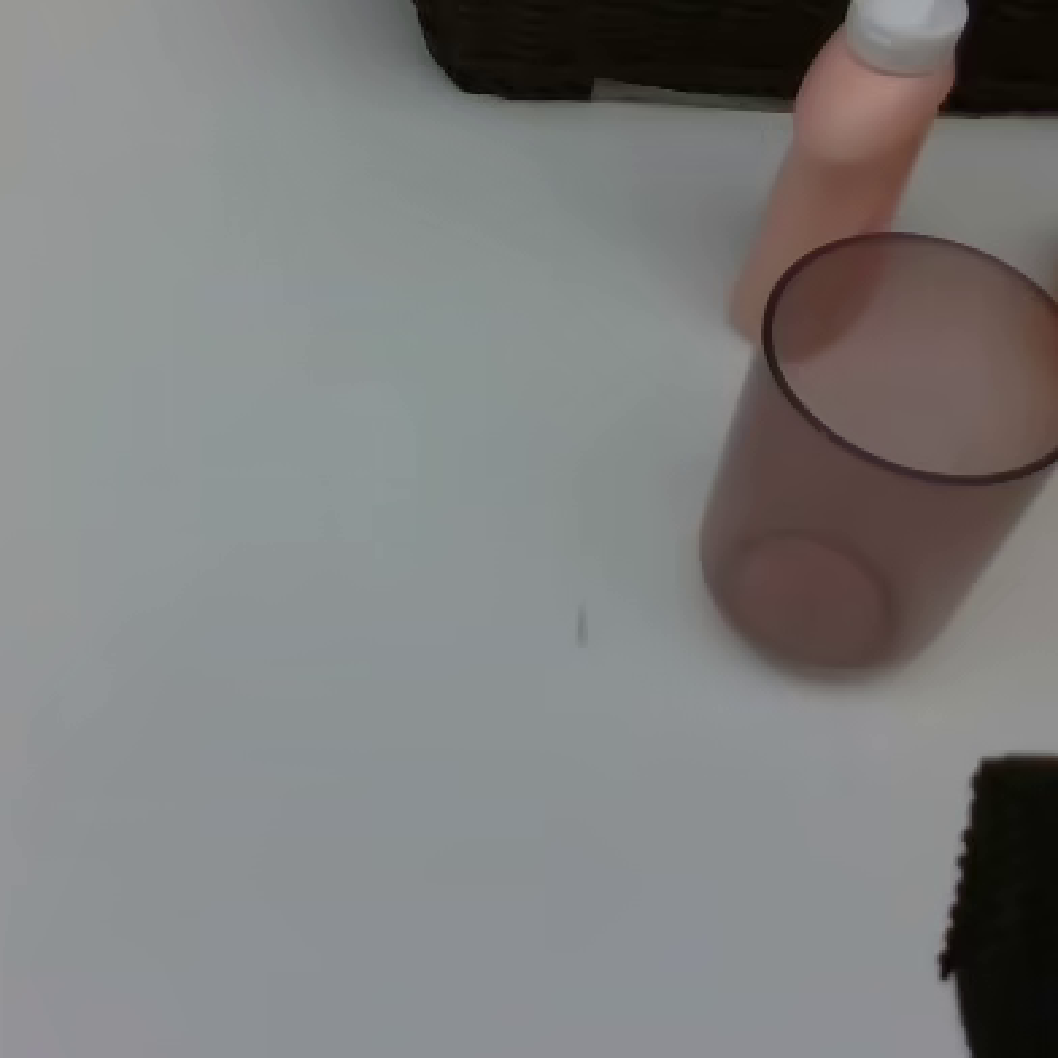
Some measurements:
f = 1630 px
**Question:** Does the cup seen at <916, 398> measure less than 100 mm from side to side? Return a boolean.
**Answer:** True

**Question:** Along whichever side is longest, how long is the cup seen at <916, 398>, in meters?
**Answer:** 0.107 m.

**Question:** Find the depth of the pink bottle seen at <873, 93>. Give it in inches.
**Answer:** 15.9 in.

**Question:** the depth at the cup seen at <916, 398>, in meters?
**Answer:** 0.380 m.

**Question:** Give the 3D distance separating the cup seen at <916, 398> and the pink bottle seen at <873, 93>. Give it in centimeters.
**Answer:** 7.9 cm.

